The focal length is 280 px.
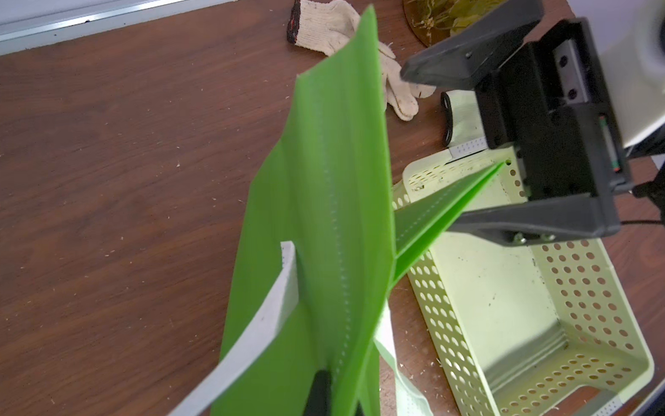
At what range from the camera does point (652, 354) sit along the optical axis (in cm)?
43.5

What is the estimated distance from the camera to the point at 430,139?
40.6 cm

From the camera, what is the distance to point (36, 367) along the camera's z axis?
250mm

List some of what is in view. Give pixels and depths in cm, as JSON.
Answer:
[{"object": "cream knitted work glove", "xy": [340, 28], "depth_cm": 39.1}]

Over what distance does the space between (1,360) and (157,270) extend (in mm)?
142

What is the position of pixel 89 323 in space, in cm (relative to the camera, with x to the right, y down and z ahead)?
(-23.8, 10.5, 26.7)

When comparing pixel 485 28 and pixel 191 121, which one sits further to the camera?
pixel 191 121

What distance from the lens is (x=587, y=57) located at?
168mm

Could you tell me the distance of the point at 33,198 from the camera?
0.28 m

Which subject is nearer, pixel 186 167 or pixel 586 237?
pixel 586 237

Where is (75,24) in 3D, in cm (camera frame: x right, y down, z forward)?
(-29.7, -19.8, 32.1)

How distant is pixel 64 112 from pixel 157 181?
120mm

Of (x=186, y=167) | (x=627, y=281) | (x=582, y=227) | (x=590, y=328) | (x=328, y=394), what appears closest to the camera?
(x=328, y=394)

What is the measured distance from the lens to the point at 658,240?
0.49 m

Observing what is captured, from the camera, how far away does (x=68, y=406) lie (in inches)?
9.87

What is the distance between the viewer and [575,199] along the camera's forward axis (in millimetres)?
156

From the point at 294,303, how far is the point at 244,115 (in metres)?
0.30

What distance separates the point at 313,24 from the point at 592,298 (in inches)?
18.87
